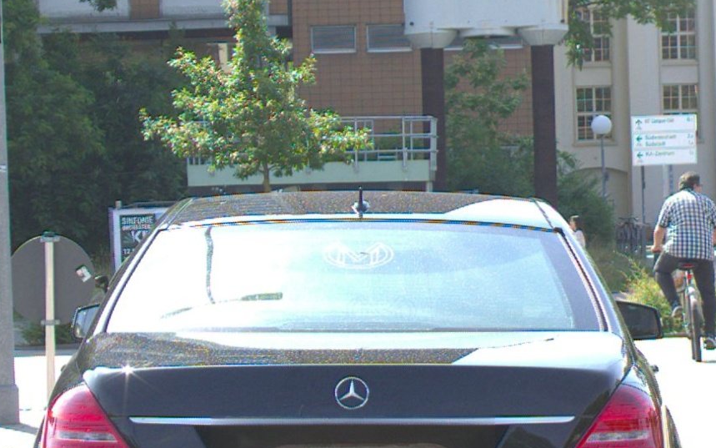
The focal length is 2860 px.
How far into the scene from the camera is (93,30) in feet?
222

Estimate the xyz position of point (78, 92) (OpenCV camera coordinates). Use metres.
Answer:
(-5.67, -2.66, 58.18)

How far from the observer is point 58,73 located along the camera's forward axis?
5921cm

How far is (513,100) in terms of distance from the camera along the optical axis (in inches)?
2796

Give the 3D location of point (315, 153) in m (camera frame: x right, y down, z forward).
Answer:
(-0.68, -1.12, 45.54)

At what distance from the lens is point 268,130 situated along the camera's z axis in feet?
152

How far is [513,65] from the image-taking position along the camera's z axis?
232ft

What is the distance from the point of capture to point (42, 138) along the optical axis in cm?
5739

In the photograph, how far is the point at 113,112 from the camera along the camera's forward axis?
58335mm

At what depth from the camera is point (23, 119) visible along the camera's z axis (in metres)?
57.3

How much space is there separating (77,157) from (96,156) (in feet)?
13.6

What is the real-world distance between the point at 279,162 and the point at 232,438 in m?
38.4

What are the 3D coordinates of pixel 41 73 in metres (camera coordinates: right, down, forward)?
(-6.60, -3.09, 59.63)

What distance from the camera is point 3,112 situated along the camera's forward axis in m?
60.1
